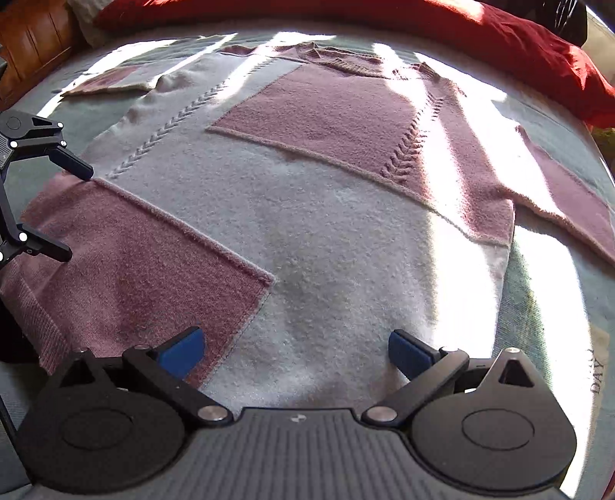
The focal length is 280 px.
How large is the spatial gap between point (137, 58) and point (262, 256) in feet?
2.145

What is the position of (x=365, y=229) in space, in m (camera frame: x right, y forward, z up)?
(0.045, 0.185, 0.023)

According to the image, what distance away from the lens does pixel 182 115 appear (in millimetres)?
265

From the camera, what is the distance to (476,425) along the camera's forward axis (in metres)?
0.047

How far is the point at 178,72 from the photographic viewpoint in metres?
0.314

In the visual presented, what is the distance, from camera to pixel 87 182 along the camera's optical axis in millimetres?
224

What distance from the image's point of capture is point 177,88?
0.302 meters

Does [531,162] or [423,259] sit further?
[531,162]

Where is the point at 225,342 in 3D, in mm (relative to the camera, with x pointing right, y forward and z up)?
(-40, 154, -44)

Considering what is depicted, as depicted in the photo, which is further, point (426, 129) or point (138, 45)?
point (138, 45)

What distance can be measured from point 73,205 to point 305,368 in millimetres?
257

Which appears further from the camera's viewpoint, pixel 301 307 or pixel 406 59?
pixel 406 59

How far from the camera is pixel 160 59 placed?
0.427 metres

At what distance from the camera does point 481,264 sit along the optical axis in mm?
171

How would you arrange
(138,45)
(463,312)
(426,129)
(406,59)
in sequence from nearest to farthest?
(463,312) → (426,129) → (406,59) → (138,45)

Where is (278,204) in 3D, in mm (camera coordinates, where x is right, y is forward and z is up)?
(-13, 195, 41)

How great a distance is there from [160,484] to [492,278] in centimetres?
20.7

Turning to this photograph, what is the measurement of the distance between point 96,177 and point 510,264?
14.94 inches

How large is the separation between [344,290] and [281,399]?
0.237ft

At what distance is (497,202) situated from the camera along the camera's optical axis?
0.646ft

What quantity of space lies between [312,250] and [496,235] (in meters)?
0.144

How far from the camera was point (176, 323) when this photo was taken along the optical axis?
159 millimetres

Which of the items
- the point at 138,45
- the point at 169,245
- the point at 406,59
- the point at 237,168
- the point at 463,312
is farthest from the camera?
the point at 138,45
